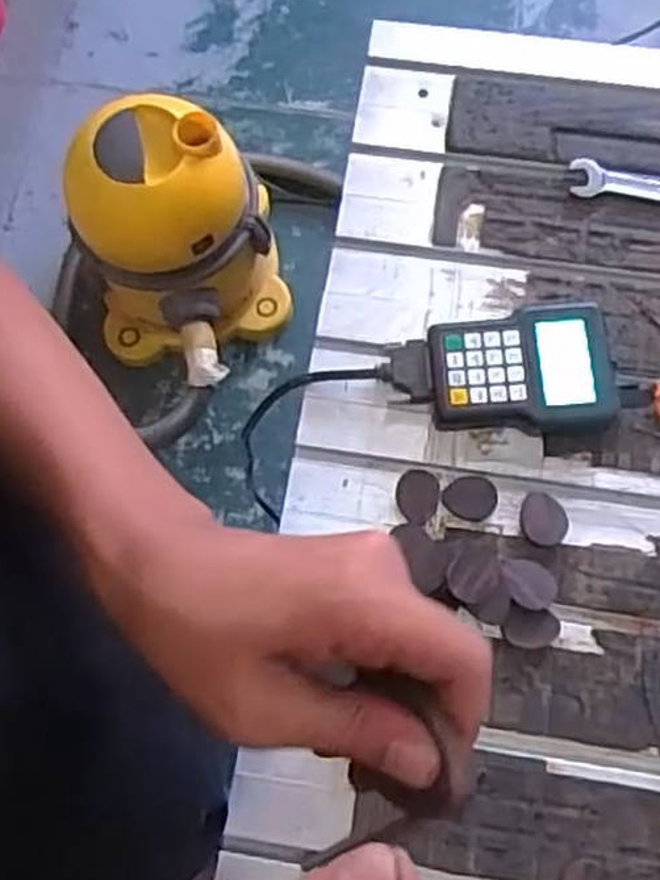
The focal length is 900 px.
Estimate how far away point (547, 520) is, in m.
0.715
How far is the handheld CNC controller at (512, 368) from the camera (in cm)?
74.8
